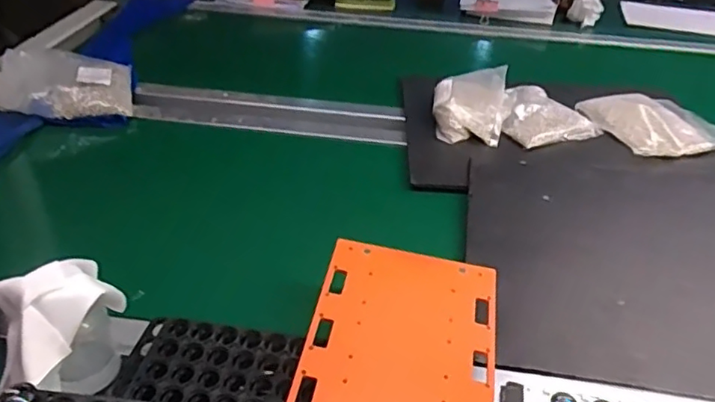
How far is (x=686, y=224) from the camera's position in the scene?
720mm

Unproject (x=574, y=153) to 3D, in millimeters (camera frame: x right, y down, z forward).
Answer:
(315, -69, 844)

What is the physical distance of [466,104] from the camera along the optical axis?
0.881m

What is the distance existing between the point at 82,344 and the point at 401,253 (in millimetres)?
307

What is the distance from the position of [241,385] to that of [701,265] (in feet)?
1.727

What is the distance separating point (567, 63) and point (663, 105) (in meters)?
0.549

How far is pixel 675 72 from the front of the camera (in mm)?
1371

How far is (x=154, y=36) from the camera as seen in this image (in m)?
1.359

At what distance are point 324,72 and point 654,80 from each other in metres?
1.090

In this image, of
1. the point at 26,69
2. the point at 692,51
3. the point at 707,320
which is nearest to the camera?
the point at 707,320

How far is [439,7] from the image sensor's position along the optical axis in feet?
4.627

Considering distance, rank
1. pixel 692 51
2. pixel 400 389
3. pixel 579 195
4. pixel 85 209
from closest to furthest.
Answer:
1. pixel 400 389
2. pixel 579 195
3. pixel 85 209
4. pixel 692 51

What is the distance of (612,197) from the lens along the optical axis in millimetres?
763

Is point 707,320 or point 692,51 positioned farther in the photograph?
point 692,51

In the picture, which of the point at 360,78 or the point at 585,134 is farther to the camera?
the point at 360,78

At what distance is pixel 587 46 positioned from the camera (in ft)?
4.617

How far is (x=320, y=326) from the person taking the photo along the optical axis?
504 mm

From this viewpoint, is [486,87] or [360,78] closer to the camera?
[486,87]

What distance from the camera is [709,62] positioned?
133.4 centimetres

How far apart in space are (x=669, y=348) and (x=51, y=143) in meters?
0.856

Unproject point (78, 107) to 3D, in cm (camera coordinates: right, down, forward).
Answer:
(-42.0, -14.1, 87.4)

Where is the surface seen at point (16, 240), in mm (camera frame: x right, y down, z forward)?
(-549, 65, 937)

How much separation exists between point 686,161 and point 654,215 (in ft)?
0.517
